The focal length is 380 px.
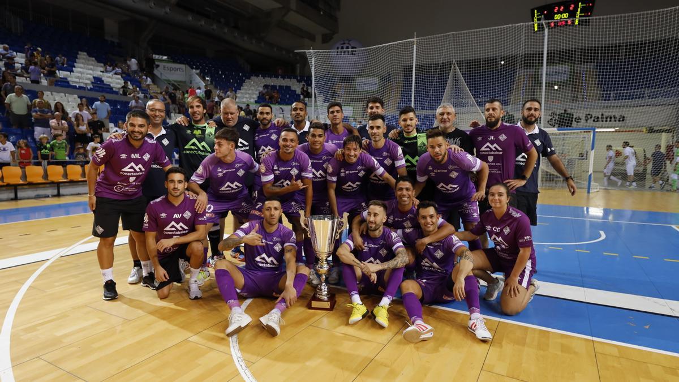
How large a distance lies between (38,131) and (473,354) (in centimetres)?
1318

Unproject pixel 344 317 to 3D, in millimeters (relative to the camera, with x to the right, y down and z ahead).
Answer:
(44, 1172, 3527)

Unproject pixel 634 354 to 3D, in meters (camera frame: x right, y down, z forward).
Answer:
(2.20, 1.22, 2.85)

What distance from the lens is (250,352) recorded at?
2.86 metres

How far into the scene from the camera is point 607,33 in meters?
17.9

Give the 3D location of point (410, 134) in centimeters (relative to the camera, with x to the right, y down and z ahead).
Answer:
(89, -70, 479)

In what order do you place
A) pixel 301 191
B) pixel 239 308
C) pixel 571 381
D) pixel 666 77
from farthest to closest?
pixel 666 77 → pixel 301 191 → pixel 239 308 → pixel 571 381

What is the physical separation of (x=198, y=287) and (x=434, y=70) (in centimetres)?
1839

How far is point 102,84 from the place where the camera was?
16203mm

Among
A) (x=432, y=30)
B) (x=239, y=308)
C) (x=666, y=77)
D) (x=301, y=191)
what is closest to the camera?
(x=239, y=308)

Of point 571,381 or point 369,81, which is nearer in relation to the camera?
point 571,381

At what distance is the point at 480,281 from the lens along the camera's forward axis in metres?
4.62

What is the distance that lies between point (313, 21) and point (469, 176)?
2316cm

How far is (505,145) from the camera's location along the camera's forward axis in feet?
14.6

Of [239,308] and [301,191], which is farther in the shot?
[301,191]

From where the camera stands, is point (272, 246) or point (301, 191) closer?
point (272, 246)

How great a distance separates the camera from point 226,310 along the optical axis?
145 inches

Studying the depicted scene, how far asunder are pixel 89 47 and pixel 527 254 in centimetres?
2217

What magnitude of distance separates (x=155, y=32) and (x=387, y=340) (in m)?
24.9

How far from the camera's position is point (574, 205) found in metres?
10.3

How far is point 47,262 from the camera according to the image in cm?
509

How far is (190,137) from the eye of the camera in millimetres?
4949

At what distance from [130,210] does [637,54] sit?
22091mm
